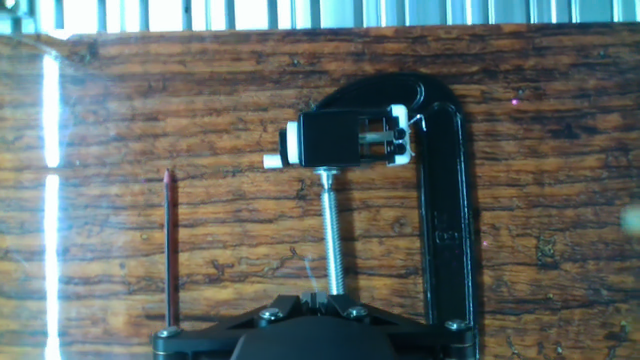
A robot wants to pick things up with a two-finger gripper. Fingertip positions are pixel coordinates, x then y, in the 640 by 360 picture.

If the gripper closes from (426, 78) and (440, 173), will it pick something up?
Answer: No

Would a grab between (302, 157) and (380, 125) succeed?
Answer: No

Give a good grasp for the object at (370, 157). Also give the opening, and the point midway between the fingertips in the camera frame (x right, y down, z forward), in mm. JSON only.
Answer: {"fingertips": [[339, 101], [344, 181]], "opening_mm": 66, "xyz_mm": [15, -28, 366]}

